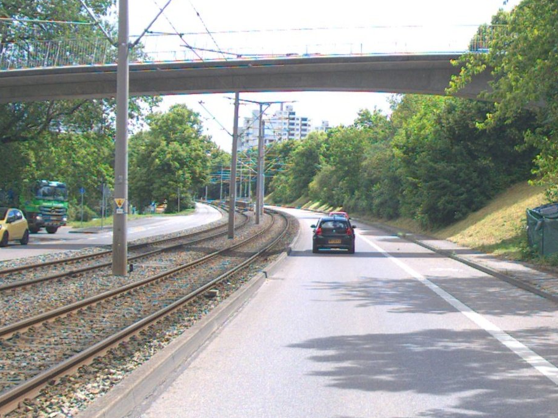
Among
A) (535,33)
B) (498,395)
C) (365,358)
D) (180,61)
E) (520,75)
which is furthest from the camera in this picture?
(180,61)

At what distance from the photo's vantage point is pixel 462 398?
867 cm

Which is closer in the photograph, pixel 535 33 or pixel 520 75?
pixel 535 33

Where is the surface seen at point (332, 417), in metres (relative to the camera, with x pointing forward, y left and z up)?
(7.80, -0.43, -1.57)

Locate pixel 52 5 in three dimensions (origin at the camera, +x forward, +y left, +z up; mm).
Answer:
(52026, 11458, 9904)

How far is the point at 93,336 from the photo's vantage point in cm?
1415

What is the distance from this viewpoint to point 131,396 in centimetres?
805

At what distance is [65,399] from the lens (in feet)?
29.8

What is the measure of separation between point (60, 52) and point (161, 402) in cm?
4312

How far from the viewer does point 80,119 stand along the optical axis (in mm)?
50056

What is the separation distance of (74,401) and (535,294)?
46.6 ft

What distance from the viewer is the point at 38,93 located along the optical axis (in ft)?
145

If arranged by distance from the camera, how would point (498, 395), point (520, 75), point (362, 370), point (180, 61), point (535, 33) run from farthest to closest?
point (180, 61) → point (520, 75) → point (535, 33) → point (362, 370) → point (498, 395)

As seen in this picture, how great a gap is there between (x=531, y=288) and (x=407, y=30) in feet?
67.8

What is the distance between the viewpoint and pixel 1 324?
14900mm

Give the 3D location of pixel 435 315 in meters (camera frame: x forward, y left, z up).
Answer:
(16.13, -2.58, -1.68)

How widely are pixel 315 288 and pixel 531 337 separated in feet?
31.5

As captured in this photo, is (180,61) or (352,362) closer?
(352,362)

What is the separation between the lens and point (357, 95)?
42572 millimetres

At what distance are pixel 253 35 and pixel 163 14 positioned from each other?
1610cm

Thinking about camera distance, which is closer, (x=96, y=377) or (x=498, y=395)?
(x=498, y=395)

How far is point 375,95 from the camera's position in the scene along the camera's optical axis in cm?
4245

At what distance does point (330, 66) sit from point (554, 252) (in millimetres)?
14861
